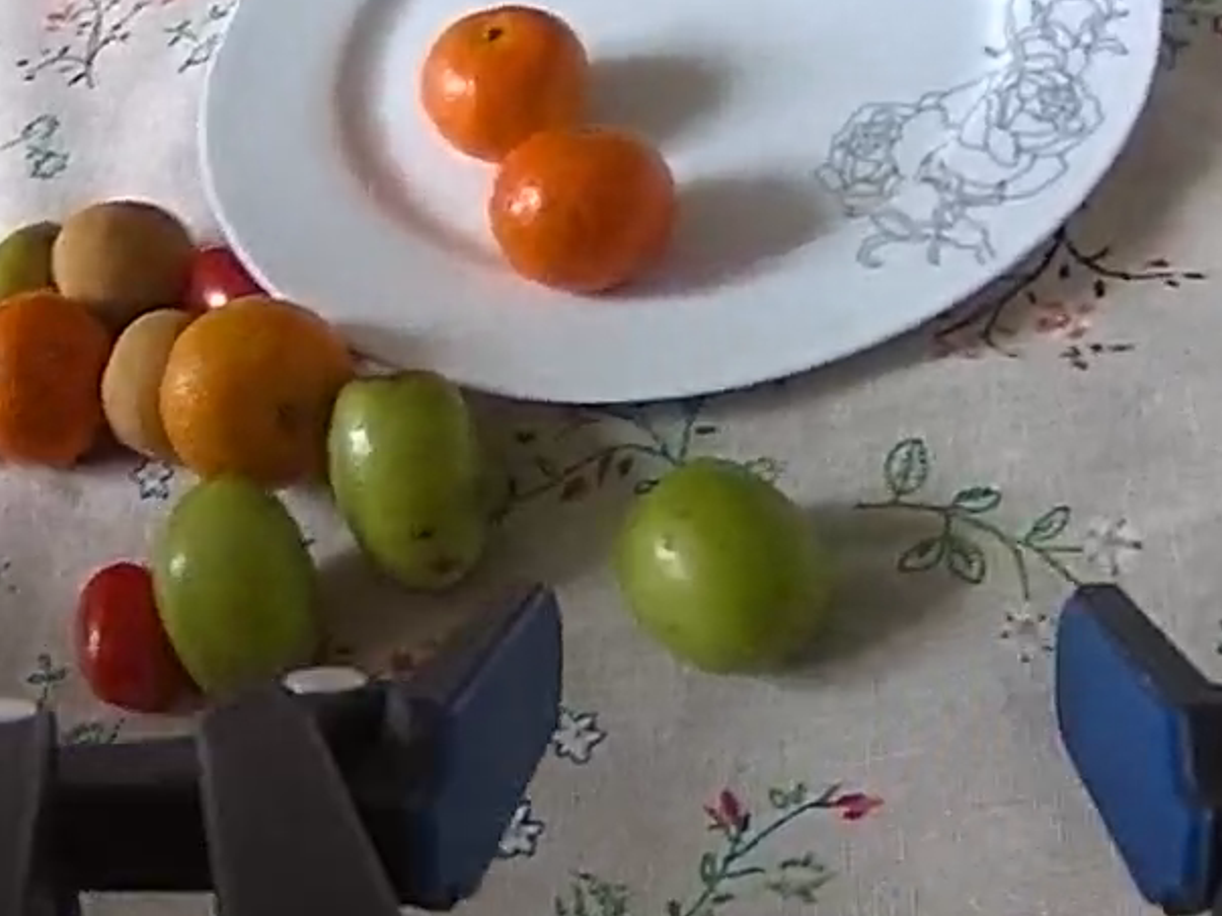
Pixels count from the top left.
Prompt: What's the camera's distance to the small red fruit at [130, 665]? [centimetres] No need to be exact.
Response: About 23cm.

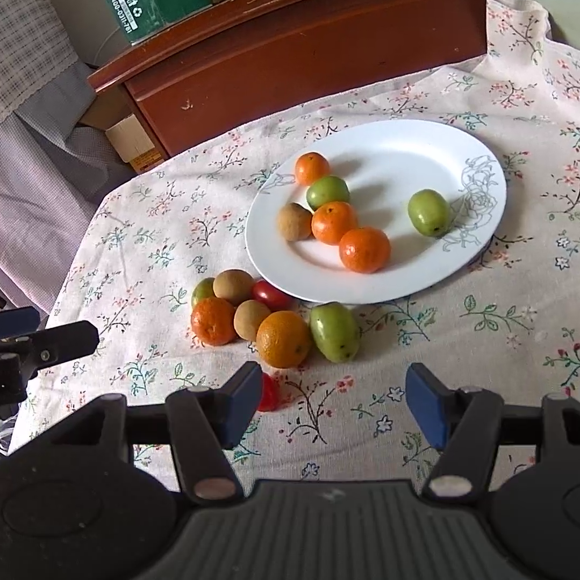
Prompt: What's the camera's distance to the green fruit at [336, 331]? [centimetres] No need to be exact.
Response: About 22cm.

